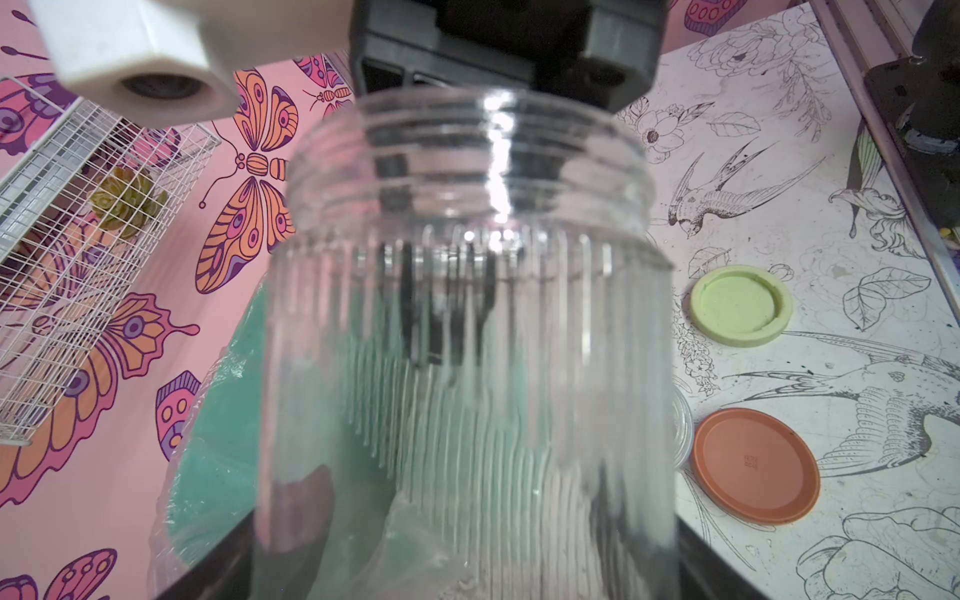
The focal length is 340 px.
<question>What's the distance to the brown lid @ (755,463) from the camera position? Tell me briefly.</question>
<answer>Close to 27.9 centimeters.</answer>
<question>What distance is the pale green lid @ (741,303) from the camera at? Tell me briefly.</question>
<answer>I'd say 34.2 centimeters.</answer>
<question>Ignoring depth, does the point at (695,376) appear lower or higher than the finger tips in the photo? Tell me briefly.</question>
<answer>The point at (695,376) is higher in the photo.</answer>
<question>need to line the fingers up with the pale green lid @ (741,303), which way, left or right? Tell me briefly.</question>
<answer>Pretty sure it's right.</answer>
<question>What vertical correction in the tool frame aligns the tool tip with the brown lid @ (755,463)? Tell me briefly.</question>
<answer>It's 15.5 centimeters down in the gripper's frame.</answer>
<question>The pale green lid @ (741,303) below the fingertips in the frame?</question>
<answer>No.</answer>
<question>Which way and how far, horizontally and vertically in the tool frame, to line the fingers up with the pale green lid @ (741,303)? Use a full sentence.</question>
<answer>Move the gripper 28.3 centimeters to the right and 7.4 centimeters down.</answer>
